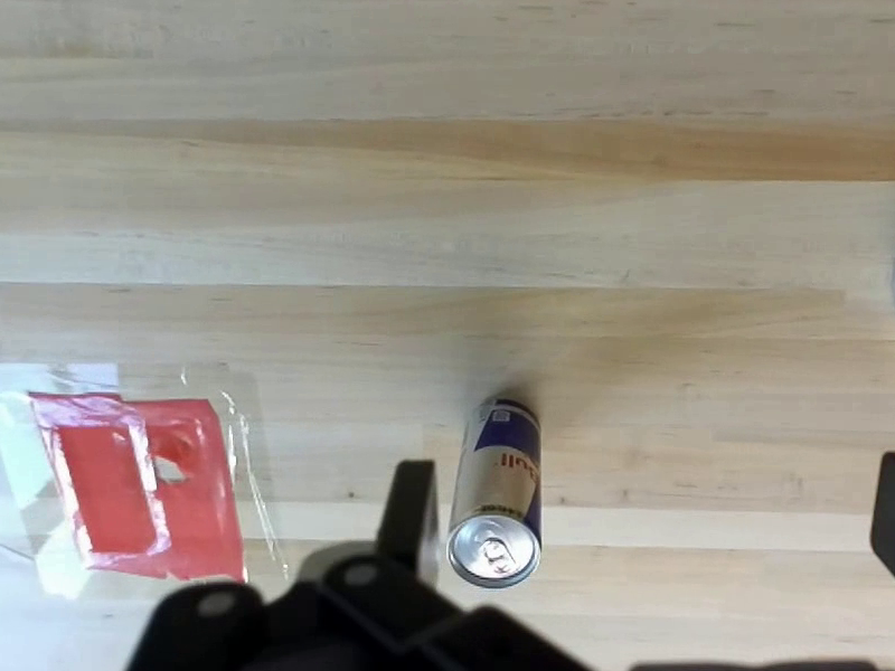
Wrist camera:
> Judging by the image, how wide do you think the can at pixel (491, 549) is, in cm? Leave out the unit.
4.9
> What's the depth to the can at pixel (491, 549), in cm? Leave out the unit.
44.6
